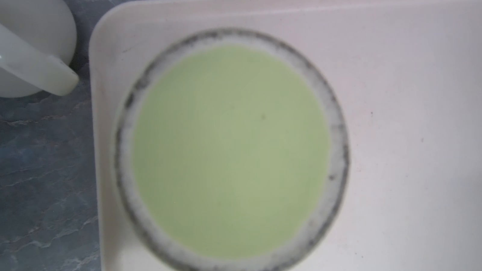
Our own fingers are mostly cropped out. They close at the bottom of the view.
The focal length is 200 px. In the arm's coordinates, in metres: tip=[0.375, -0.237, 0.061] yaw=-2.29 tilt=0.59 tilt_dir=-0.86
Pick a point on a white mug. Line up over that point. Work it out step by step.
White mug: pixel (13, 21)
Where the gripper would land: (239, 262)
Error right in the image ≈ -0.116 m
Error up in the image ≈ 0.113 m
Image right, in the arm's axes = (cos(yaw), sin(yaw)) = (cos(-2.29), sin(-2.29)) = (-0.659, -0.752)
Image up, in the arm's axes = (-sin(yaw), cos(yaw)) = (0.752, -0.659)
Move = error right × image right + error up × image up = -0.116 × (-0.659, -0.752) + 0.113 × (0.752, -0.659) = (0.161, 0.013) m
Target = tip + move = (0.375, -0.237) + (0.161, 0.013) = (0.536, -0.224) m
Distance to move = √(0.161² + 0.013²) = 0.162 m
Lined up to begin with (within 0.02 m)? 0.162 ≥ 0.02, so no
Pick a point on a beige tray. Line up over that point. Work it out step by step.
Beige tray: pixel (420, 51)
Where the gripper would land: (239, 262)
Error right in the image ≈ 0.160 m
Error up in the image ≈ 0.135 m
Image right, in the arm's axes = (cos(yaw), sin(yaw)) = (cos(-2.29), sin(-2.29)) = (-0.659, -0.752)
Image up, in the arm's axes = (-sin(yaw), cos(yaw)) = (0.752, -0.659)
Move = error right × image right + error up × image up = 0.160 × (-0.659, -0.752) + 0.135 × (0.752, -0.659) = (-0.004, -0.209) m
Target = tip + move = (0.375, -0.237) + (-0.004, -0.209) = (0.371, -0.446) m
Distance to move = √((-0.004)² + (-0.209)²) = 0.209 m
Lined up to begin with (within 0.02 m)? 0.209 ≥ 0.02, so no
